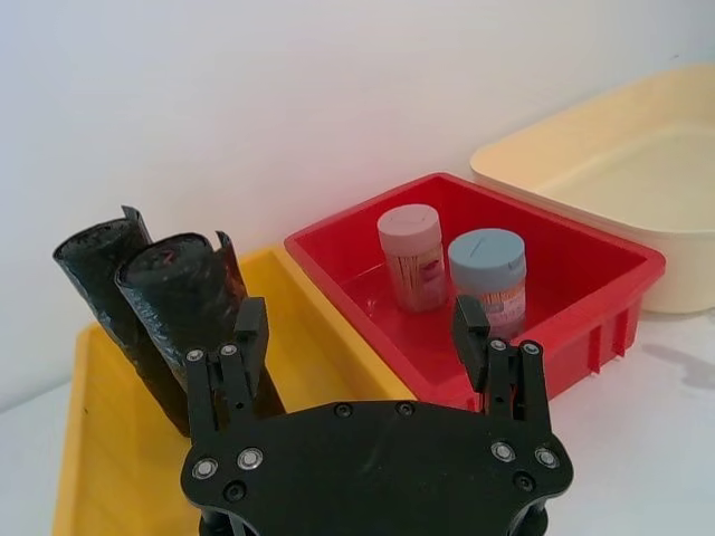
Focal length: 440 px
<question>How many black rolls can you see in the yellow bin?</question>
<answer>There are two black rolls in the yellow bin.</answer>
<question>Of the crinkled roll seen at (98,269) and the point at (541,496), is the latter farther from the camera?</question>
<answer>no</answer>
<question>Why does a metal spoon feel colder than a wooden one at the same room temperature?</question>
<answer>Metal conducts heat away from your hand faster than wood does.</answer>
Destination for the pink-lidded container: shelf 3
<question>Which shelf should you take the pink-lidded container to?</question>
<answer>Shelf 3</answer>
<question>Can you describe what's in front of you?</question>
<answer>I see a yellow bin holding black rolls, a red tray with two small lidded containers, and a cream-coloured tub on a white surface. There is a plain pale wall behind them. My black gripper is at the bottom of the view.</answer>
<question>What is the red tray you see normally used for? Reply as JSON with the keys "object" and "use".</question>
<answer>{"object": "red tray", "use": "holding and organizing small items"}</answer>
